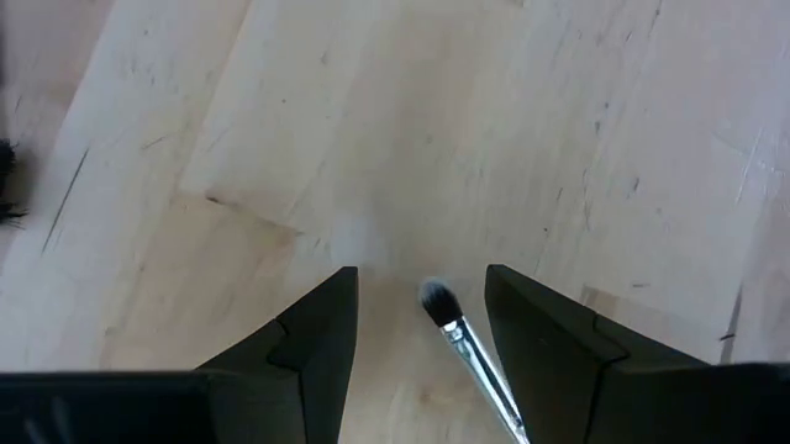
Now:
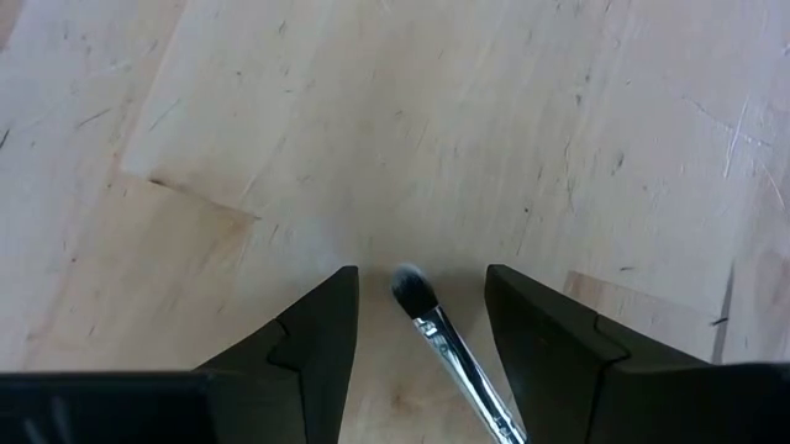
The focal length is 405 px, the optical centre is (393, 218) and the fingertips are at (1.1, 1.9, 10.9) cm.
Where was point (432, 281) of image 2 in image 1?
[456, 292]
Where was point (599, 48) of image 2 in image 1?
[619, 77]
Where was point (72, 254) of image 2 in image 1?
[140, 264]
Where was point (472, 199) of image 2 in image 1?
[495, 217]
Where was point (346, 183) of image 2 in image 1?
[380, 201]
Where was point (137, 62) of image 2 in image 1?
[194, 91]
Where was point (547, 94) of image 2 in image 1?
[567, 120]
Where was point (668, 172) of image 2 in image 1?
[682, 195]
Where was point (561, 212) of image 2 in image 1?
[578, 232]
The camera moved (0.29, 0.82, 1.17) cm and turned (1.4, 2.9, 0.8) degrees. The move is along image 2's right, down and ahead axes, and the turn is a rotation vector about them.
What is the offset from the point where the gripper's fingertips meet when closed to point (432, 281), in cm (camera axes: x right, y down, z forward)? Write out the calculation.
Same point in image 1: (456, 292)
Lens distortion: small
Corrected for the turn = (456, 292) rotated by (-1.4, -2.9, -0.8) degrees = (436, 301)
Disparity in y = 301 - 281 = 20 px
Pixels from centre = 301 - 218 = 83 px
Depth = (focal length * move down - pixels from centre * move ahead) / disparity = (405 * 0.82 - 83 * 1.17) / 20 = (332.1 - 97.11) / 20 = 234.99 / 20 = 11.7 cm
Right of the camera = (x - centre x) * depth / focal length = (432 - 393) * 11.7 / 405 = 1.1 cm
Down from the camera = (y - centre y) * depth / focal length = (281 - 218) * 11.7 / 405 = 1.8 cm
From the fingertips = (right, down, depth) - fingertips = (1.1, 1.8, 11.7) - (1.1, 1.9, 10.9) = (0.0, -0.1, 0.8) cm
If I closed now, would that point be between the fingertips? maybe
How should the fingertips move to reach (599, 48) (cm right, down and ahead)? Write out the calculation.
Same point in image 1: (619, 77)
Lens distortion: small
Corrected for the turn = (619, 77) rotated by (-1.4, -2.9, -0.8) degrees = (589, 89)
Disparity in y = 89 - 48 = 41 px
Pixels from centre = 89 - 218 = -129 px
Depth = (focal length * move down - pixels from centre * move ahead) / disparity = (405 * 0.82 - (-129) * 1.17) / 41 = (332.1 - (-150.93)) / 41 = 483.03 / 41 = 11.8 cm
Right of the camera = (x - centre x) * depth / focal length = (599 - 393) * 11.8 / 405 = 6.0 cm
Down from the camera = (y - centre y) * depth / focal length = (48 - 218) * 11.8 / 405 = -5.0 cm
From the fingertips = (right, down, depth) - fingertips = (6.0, -5.0, 11.8) - (1.1, 1.9, 10.9) = (4.9, -6.9, 0.9) cm
If I closed now, would that point be between the fingertips? no
